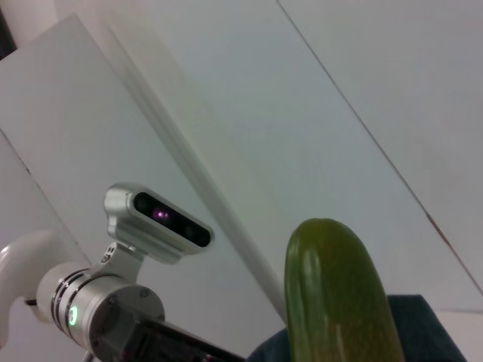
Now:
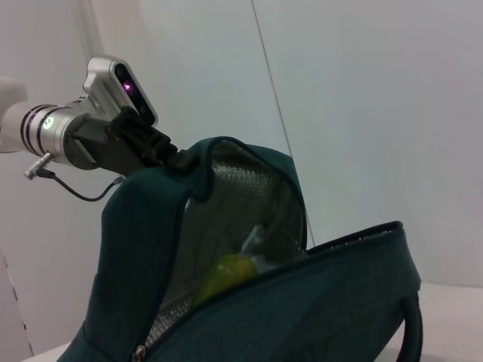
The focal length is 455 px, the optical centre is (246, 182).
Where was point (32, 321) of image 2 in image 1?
out of view
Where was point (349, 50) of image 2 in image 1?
[455, 40]
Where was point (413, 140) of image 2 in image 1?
out of view
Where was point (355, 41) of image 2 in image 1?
[459, 25]
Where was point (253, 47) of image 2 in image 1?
[316, 73]
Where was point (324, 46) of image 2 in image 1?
[414, 45]
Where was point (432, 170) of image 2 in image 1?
out of view
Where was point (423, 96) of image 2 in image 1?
out of view
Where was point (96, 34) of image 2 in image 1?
[155, 100]
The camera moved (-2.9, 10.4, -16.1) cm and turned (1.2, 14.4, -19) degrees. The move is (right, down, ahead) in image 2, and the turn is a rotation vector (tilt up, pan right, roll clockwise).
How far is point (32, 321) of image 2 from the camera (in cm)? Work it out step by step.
Same point in image 1: out of view, so can't triangulate
Estimated depth ~ 130.2 cm
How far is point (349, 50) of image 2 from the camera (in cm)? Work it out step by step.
Same point in image 1: (455, 40)
Lens distortion: small
Corrected for the turn = (455, 40) rotated by (-1.2, -14.4, 19) degrees = (359, 113)
Parallax in y = 113 - 50 = 63 px
Pixels from centre = 113 - 182 = -69 px
Depth = (focal length * move down - pixels from centre * move ahead) / parallax = (455 * 10.4 - (-69) * (-16.1)) / 63 = (4732 - 1110.9) / 63 = 3621.1 / 63 = 57.5 cm
